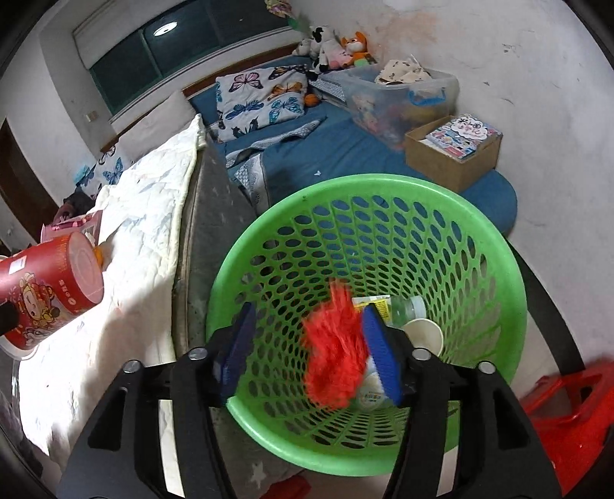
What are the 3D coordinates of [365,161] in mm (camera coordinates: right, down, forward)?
(184, -281, 721)

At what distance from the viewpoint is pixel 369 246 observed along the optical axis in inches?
12.02

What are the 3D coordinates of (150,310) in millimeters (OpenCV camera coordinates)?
(-137, 54, 166)

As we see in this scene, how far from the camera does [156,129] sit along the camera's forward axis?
1163 millimetres

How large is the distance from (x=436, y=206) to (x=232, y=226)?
315 mm

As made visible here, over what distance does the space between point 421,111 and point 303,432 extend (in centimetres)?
80.1

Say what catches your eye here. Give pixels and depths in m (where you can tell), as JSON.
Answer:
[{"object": "paper cup", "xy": [422, 336], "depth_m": 0.269}, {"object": "cardboard box", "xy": [453, 173], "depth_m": 0.511}, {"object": "green perforated basket", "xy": [495, 268], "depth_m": 0.151}, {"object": "red stool", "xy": [567, 414]}, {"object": "plastic bottle", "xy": [406, 307], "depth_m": 0.300}, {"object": "red foam net", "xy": [334, 349]}]

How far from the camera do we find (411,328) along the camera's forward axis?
27.8cm

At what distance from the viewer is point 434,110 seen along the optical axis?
0.590 m

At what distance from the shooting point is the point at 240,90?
46.39 inches

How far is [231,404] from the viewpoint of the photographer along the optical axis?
133mm

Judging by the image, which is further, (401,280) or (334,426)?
(401,280)

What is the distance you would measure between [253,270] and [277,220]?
0.191ft

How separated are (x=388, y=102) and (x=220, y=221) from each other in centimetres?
61.8

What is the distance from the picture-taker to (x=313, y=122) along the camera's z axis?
1.021m

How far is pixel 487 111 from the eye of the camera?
0.483m

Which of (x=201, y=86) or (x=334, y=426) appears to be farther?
(x=201, y=86)

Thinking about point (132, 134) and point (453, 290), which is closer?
point (453, 290)
